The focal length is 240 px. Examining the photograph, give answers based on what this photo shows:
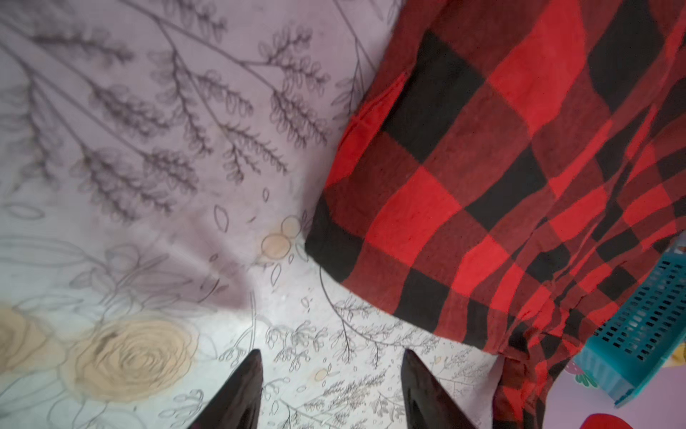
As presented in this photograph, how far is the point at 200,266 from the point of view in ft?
0.294

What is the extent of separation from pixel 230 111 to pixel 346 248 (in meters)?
0.066

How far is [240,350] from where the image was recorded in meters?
0.113

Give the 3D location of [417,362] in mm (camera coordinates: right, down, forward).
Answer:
(29, 47, 85)

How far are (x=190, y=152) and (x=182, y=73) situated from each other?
21 millimetres

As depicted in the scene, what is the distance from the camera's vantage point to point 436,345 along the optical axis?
0.213 meters

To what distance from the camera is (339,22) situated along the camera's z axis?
81 mm

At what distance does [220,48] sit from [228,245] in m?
0.060

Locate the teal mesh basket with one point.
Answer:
(645, 322)

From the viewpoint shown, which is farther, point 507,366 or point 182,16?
point 507,366

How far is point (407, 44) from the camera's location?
8.9cm

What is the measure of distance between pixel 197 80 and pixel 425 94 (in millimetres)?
80

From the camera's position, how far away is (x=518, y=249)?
0.175 metres

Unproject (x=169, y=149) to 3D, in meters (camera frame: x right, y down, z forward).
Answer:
(-0.050, -0.020, 0.072)

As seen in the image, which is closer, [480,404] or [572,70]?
[572,70]

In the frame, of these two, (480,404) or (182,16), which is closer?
(182,16)

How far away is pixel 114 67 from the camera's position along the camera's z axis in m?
0.061

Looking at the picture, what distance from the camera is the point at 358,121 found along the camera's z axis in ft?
0.298
